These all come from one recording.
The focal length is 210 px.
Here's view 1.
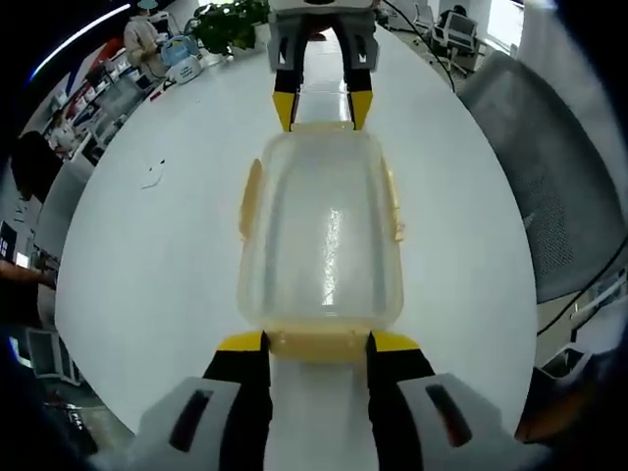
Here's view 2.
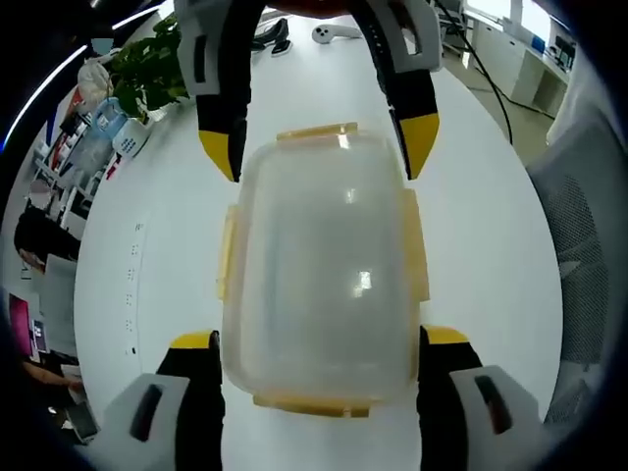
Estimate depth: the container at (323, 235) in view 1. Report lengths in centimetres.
14.4 cm.
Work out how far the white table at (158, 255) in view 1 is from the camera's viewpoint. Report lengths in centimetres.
21.7 cm.
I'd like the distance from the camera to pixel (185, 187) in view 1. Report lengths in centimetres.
25.3 cm.
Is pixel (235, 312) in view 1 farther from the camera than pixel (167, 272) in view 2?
No.
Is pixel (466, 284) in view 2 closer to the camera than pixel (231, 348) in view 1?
No.
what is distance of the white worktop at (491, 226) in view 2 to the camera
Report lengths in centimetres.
15.4 cm.
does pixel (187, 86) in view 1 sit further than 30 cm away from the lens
Yes.
